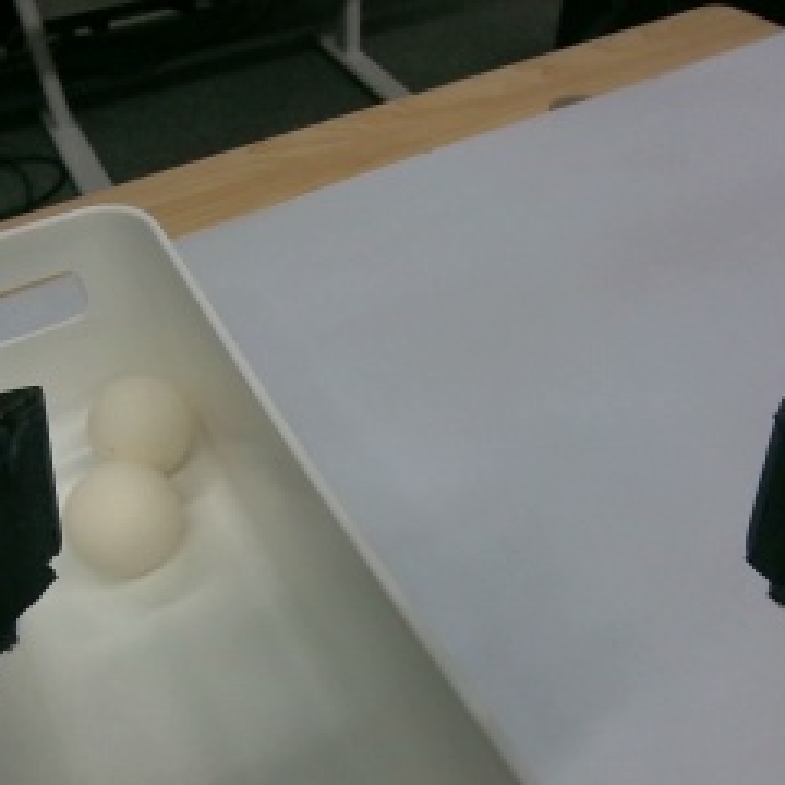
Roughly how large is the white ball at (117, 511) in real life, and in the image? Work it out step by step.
Physical size ~ 4.1 cm
Endpoints: (84, 478), (165, 559)
Size in the image = sqrt((165 - 84)**2 + (559 - 478)**2) = 115 px
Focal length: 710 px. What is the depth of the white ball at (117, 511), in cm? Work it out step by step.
Depth = focal length * physical size / size in the image = 710 * 4.1 / 115 = 25.3 cm
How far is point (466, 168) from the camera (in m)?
0.433
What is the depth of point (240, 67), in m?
1.836
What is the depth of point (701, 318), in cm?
34.7
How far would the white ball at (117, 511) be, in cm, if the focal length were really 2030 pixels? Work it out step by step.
Depth = focal length * physical size / size in the image = 2030 * 4.1 / 115 = 72.4 cm
